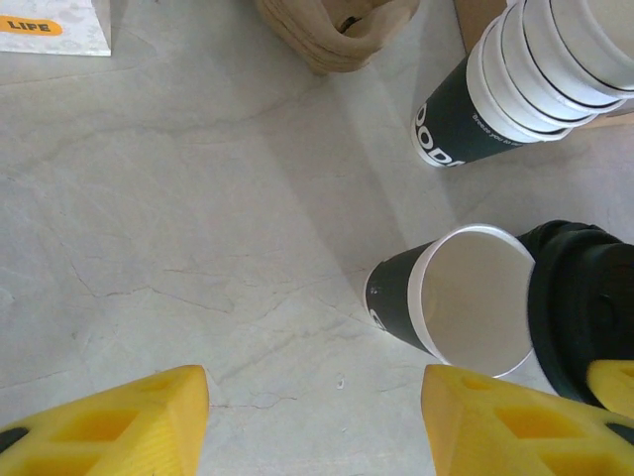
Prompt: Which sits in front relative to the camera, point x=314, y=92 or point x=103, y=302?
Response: Of point x=314, y=92 and point x=103, y=302, the lower depth value goes to point x=103, y=302.

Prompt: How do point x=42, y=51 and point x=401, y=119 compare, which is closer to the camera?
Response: Of point x=401, y=119 and point x=42, y=51, the one nearer the lens is point x=42, y=51.

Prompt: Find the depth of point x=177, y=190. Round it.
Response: The range from the camera to point x=177, y=190 is 11 inches.

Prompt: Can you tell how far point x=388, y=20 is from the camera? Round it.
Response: Point x=388, y=20 has a depth from the camera of 11 inches.

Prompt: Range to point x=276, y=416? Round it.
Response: The camera sees point x=276, y=416 at a depth of 11 inches.

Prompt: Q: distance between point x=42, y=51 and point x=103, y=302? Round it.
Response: The distance from point x=42, y=51 to point x=103, y=302 is 7 inches.

